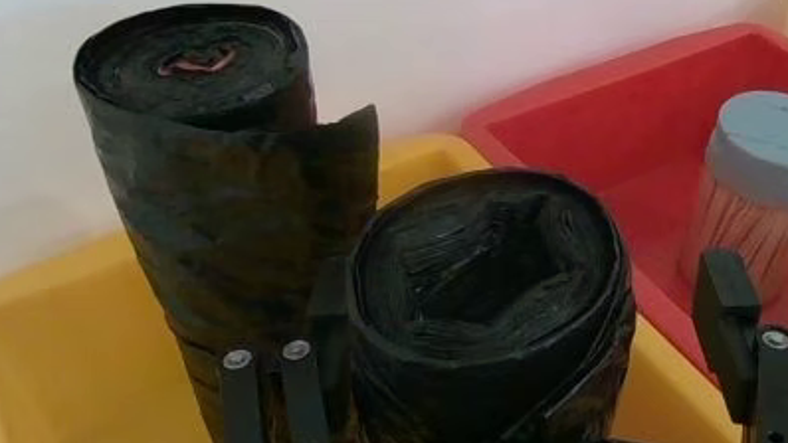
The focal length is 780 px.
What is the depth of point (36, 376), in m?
0.246
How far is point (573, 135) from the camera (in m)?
0.358
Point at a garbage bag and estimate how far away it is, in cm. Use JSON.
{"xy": [238, 192], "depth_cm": 15.4}
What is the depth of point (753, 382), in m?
0.147
